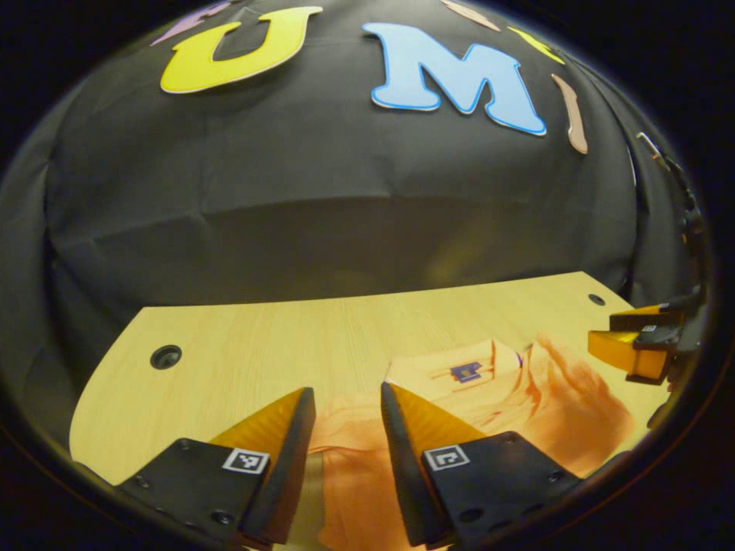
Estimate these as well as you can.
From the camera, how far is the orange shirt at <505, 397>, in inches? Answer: 8.4 in
